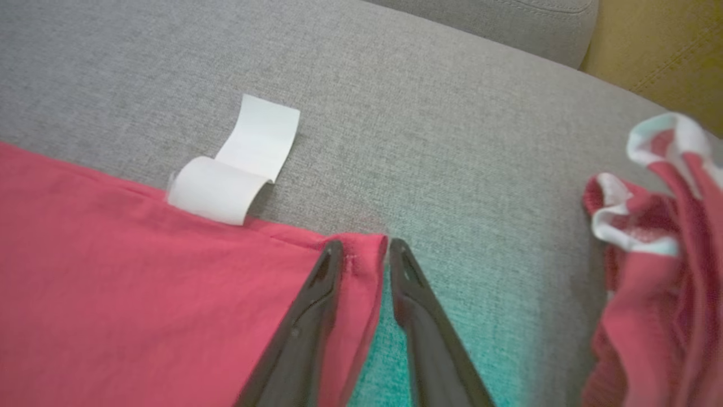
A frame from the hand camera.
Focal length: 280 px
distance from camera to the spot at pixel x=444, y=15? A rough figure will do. ~0.27 m
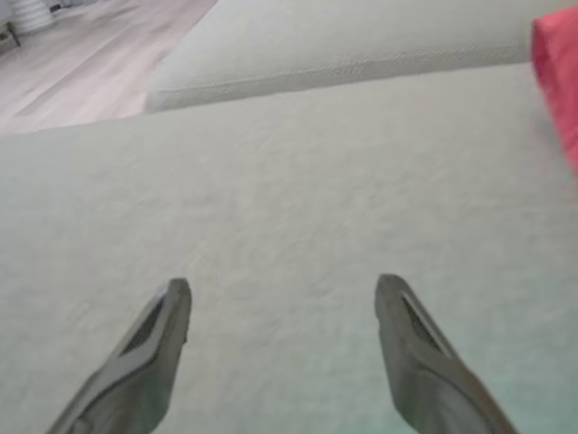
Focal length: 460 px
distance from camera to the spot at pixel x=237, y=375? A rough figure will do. ~0.15 m
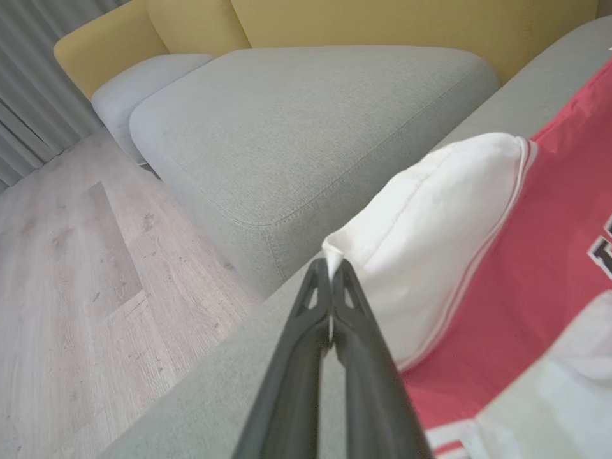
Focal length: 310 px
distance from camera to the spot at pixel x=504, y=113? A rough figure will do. ~0.34 m
